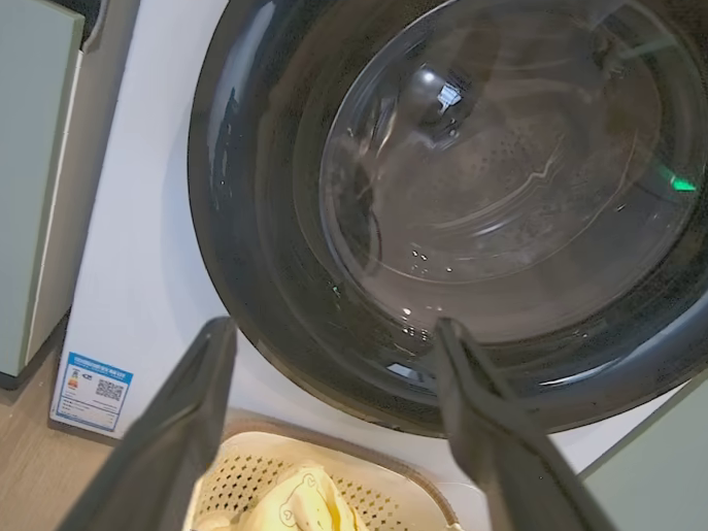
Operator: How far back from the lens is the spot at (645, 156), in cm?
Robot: The spot at (645, 156) sits about 40 cm away.
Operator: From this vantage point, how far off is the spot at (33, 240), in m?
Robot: 0.44 m or so.
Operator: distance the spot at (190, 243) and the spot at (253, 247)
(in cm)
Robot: About 7 cm apart.
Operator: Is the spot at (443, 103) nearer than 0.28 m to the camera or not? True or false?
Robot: False
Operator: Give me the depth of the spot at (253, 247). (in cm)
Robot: I'd estimate 41 cm.
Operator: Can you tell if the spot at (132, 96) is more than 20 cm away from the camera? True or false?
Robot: True
